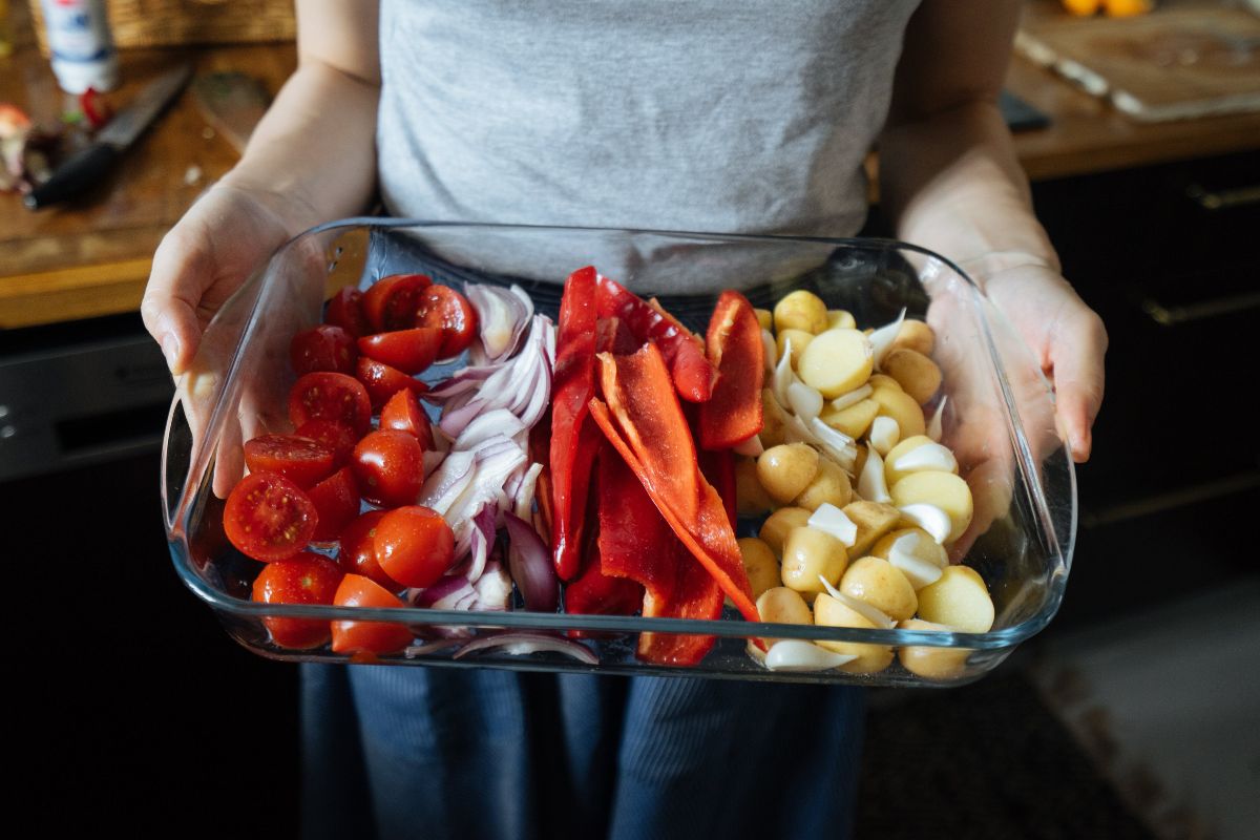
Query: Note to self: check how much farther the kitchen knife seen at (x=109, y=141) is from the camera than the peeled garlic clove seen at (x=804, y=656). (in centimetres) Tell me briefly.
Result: The kitchen knife seen at (x=109, y=141) is 34.8 cm farther back.
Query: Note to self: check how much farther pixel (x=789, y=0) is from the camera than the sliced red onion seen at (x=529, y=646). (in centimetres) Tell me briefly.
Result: Pixel (x=789, y=0) is 9.9 cm farther back.
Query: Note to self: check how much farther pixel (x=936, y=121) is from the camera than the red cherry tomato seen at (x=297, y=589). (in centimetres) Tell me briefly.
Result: Pixel (x=936, y=121) is 24.1 cm farther back.
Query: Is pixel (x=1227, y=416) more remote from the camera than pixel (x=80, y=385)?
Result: Yes.
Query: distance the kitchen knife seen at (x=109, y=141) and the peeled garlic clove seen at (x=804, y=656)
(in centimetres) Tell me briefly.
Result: Looks like 54.5 cm.
